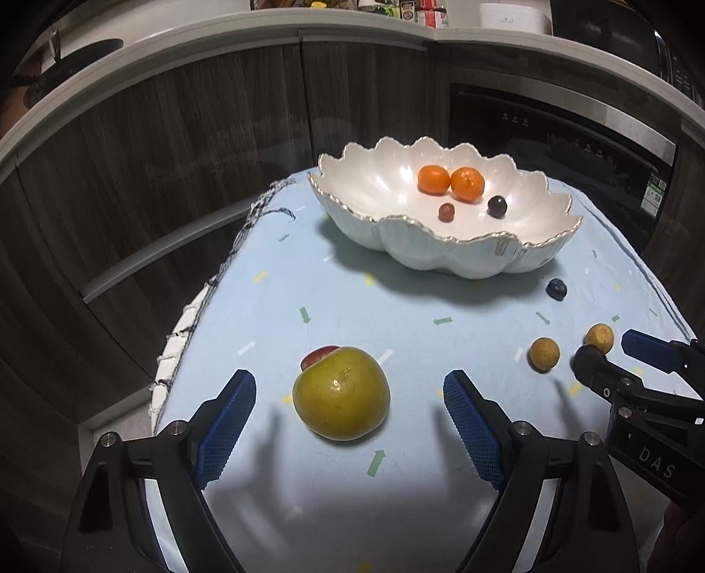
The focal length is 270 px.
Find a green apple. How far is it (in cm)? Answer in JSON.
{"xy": [341, 394], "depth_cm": 11.3}
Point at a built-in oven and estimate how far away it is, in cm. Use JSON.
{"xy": [550, 146], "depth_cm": 40.2}
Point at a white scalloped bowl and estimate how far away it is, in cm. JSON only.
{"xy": [463, 255], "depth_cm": 16.7}
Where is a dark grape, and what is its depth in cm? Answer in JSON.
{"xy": [496, 206], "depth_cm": 27.8}
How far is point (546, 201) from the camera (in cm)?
24.1
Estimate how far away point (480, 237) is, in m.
0.15
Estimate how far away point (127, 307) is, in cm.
44.0
